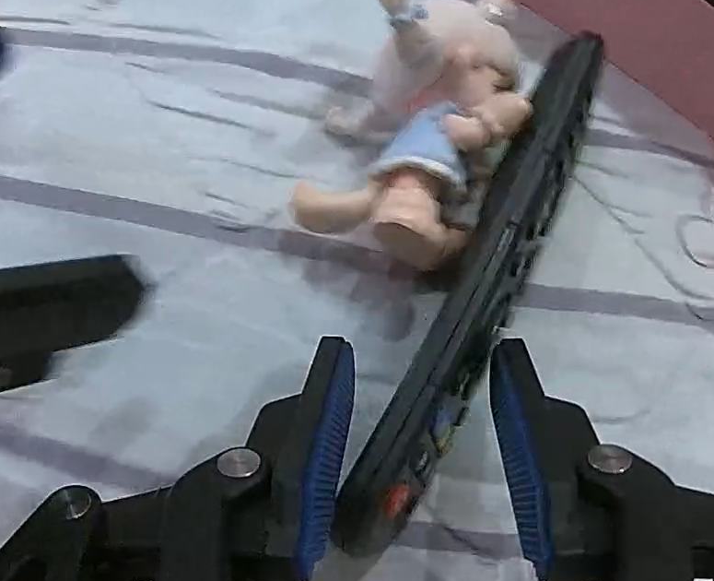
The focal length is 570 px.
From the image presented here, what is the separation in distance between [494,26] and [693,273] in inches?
3.83

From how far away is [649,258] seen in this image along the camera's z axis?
0.512 ft

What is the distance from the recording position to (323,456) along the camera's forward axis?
0.09 m

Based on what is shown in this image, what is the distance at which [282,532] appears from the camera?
0.245 ft

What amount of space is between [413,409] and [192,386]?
0.06 m

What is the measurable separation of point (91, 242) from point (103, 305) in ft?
0.20

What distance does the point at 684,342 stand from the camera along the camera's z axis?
147 mm

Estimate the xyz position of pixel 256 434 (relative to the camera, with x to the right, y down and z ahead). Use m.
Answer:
(-0.017, 0.024, 0.093)

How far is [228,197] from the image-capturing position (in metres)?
0.15

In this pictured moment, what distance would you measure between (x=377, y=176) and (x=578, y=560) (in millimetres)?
97

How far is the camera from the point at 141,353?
0.447 ft

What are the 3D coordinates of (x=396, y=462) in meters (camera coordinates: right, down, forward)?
(0.007, 0.034, 0.108)

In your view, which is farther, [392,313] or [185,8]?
[185,8]

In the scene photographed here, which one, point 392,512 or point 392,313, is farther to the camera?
point 392,313

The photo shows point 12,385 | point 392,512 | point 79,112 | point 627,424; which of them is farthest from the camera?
point 79,112

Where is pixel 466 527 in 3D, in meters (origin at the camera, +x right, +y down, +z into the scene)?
(0.025, 0.058, 0.128)

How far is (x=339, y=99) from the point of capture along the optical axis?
167mm

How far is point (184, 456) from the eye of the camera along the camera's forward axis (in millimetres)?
129

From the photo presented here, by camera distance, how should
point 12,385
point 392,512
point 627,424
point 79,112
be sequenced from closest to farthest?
point 12,385, point 392,512, point 627,424, point 79,112

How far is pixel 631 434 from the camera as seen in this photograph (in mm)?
137

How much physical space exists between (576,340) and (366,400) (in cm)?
5.9

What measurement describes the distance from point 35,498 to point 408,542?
0.305 ft

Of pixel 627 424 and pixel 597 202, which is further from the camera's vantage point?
pixel 597 202
